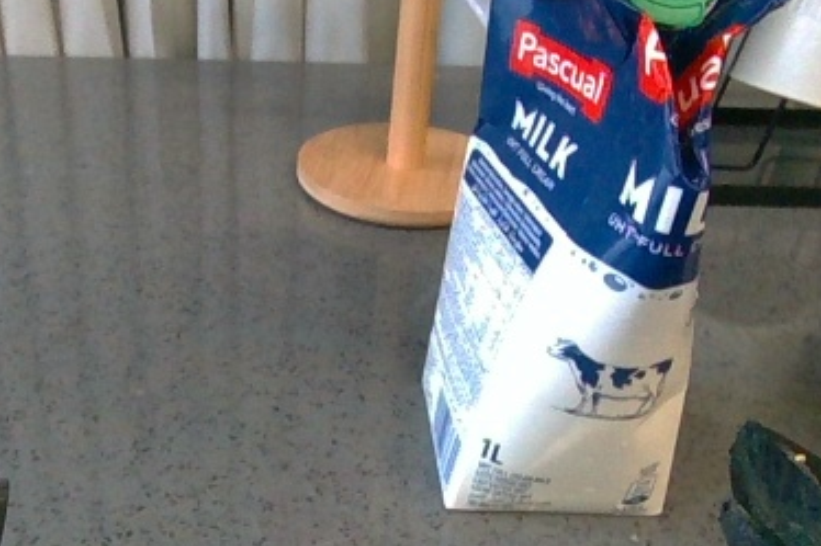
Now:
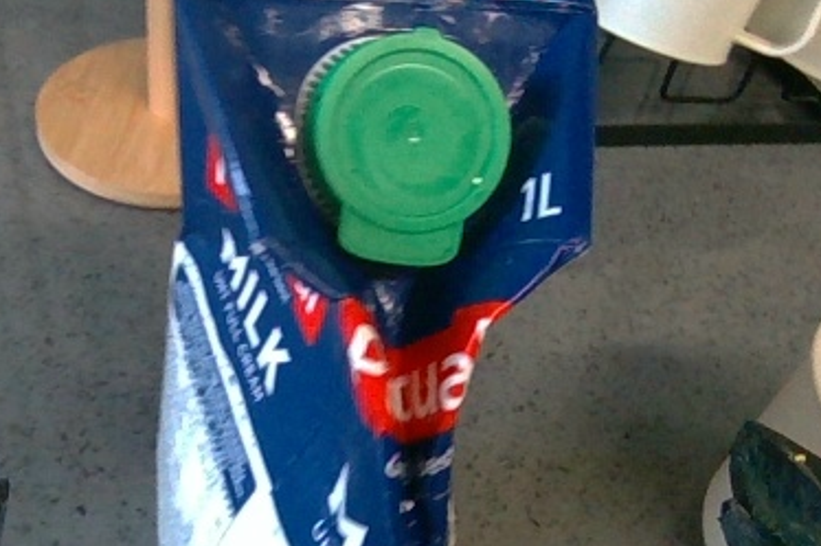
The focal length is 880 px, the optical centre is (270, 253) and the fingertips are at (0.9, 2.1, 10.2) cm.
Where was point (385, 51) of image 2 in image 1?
out of view
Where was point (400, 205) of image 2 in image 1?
out of view
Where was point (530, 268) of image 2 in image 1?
[753, 10]
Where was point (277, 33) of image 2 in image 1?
out of view
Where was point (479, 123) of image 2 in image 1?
out of view
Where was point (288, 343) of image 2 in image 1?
[576, 137]
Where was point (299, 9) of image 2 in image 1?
out of view
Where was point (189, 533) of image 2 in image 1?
[482, 332]
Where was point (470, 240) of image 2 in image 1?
[710, 13]
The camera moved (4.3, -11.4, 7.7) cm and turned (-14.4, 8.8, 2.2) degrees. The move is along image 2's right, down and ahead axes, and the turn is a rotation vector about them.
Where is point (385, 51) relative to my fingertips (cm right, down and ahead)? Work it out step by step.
In image 1: out of view, so can't triangulate
Estimated depth ~ 12.5 cm
Right of the camera = (x - centre x) * depth / focal length = (385 - 270) * 12.5 / 880 = 1.6 cm
Down from the camera = (y - centre y) * depth / focal length = (51 - 253) * 12.5 / 880 = -2.9 cm
Offset = (right, down, depth) - fingertips = (1.6, -2.9, 12.5) - (0.9, 2.1, 10.2) = (0.7, -5.0, 2.3) cm
Is that point where the fingertips would close? no
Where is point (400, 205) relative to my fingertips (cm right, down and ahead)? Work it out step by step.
In image 1: out of view, so can't triangulate
Estimated depth ~ 12.7 cm
Right of the camera = (x - centre x) * depth / focal length = (400 - 270) * 12.7 / 880 = 1.9 cm
Down from the camera = (y - centre y) * depth / focal length = (205 - 253) * 12.7 / 880 = -0.7 cm
Offset = (right, down, depth) - fingertips = (1.9, -0.7, 12.7) - (0.9, 2.1, 10.2) = (1.0, -2.8, 2.5) cm
Is that point where the fingertips would close? no
